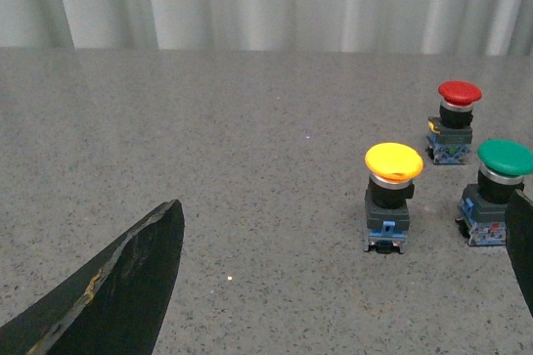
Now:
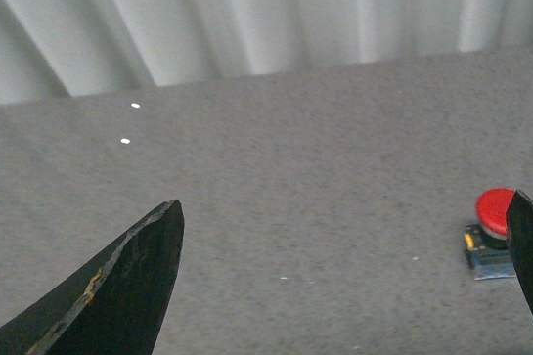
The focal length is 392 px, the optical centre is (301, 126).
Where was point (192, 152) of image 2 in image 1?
[190, 90]
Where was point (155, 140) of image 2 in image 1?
[156, 81]
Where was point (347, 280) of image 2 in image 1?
[329, 163]
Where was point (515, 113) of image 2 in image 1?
hidden
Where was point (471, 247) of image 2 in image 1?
[432, 133]
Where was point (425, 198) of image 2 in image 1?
[393, 126]
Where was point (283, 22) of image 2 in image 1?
[282, 7]
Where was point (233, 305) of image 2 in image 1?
[228, 172]
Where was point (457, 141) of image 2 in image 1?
[419, 101]
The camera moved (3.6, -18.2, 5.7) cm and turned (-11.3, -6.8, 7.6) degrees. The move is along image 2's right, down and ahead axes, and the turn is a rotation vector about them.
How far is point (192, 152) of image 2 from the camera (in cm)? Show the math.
In image 1: (190, 90)
Lens distortion: small
Corrected for the turn = (190, 90) rotated by (11.3, 6.8, -7.6) degrees = (227, 24)
Shift in y = 24 - 152 = -128 px
Pixels from centre = 24 - 126 = -102 px
Depth = (focal length · move down - pixels from centre · move ahead) / shift = (392 · (-18.2) - (-102) · 5.7) / (-128) = (-7134.4 - (-581.4)) / (-128) = -6553 / (-128) = 51.2 cm
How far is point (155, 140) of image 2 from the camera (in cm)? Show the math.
In image 1: (156, 81)
Lens distortion: small
Corrected for the turn = (156, 81) rotated by (11.3, 6.8, -7.6) degrees = (193, 20)
Shift in y = 20 - 140 = -120 px
Pixels from centre = 20 - 126 = -106 px
Depth = (focal length · move down - pixels from centre · move ahead) / shift = (392 · (-18.2) - (-106) · 5.7) / (-120) = (-7134.4 - (-604.2)) / (-120) = -6530.2 / (-120) = 54.4 cm
